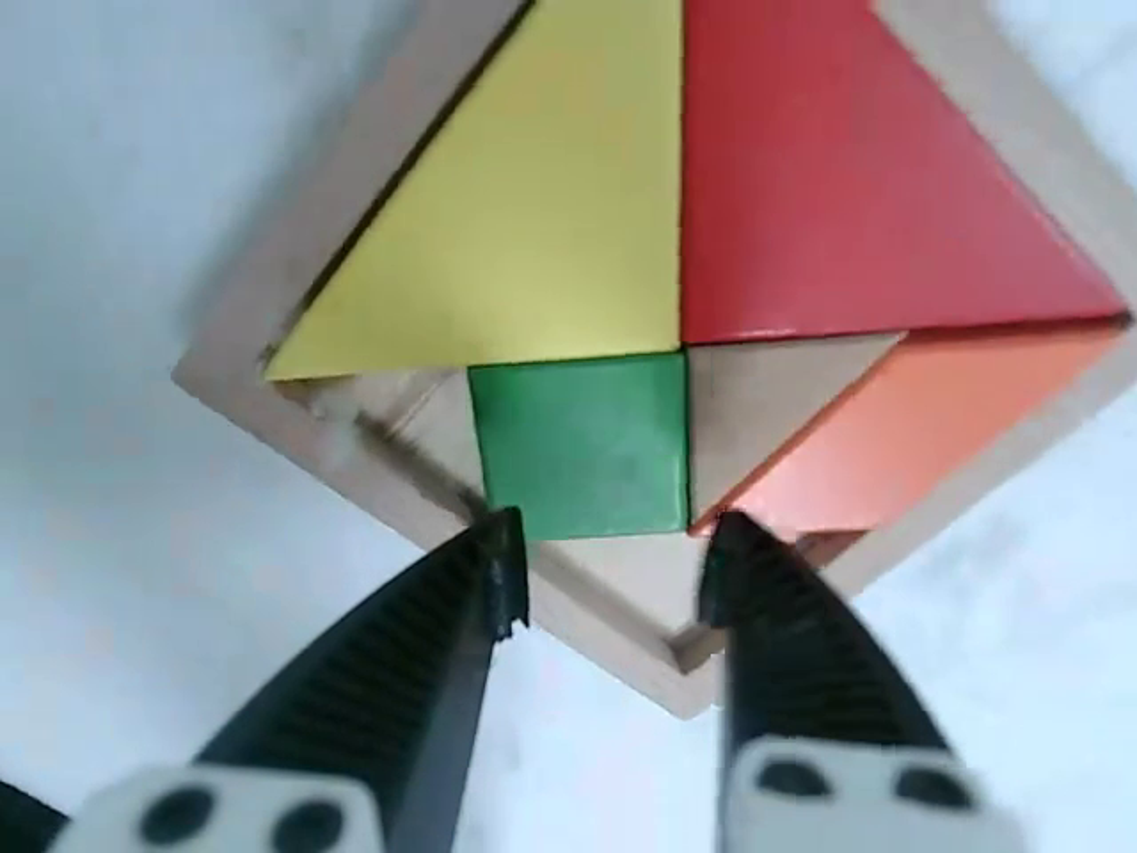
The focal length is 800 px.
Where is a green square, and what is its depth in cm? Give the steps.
Pixel: (581, 445)
Opposite edges: (481, 456), (688, 440)
Apparent span = sqrt((688 - 481)^2 + (456 - 440)^2) = 208 px
Actual span ≈ 4.0 cm
Distance = focal length * actual span / apparent span = 800 * 4.0 / 208 = 15.4 cm
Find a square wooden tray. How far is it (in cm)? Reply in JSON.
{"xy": [269, 294], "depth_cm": 14.3}
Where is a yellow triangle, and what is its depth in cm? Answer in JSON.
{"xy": [533, 214], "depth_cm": 13.3}
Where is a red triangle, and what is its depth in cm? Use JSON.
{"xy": [835, 178], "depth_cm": 13.4}
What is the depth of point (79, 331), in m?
0.150
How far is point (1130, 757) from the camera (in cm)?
19.6
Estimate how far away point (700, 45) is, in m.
0.124
